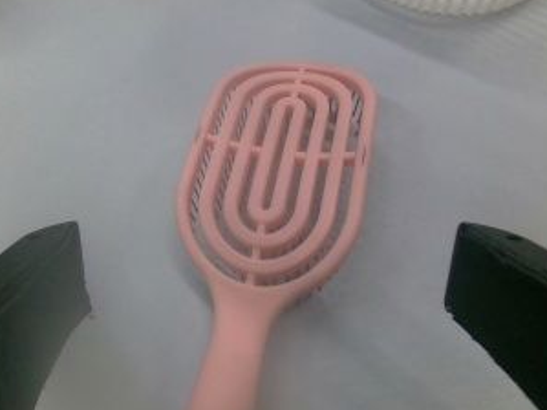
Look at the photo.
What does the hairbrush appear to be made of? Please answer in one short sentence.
The hairbrush appears to be made of plastic.

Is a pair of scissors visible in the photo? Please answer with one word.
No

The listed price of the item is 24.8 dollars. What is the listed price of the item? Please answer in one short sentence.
The listed price of the item is 24.8 dollars.

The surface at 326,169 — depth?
~6.4 inches

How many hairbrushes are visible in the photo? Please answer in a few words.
One hairbrush.

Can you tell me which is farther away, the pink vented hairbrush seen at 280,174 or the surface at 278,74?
the surface at 278,74

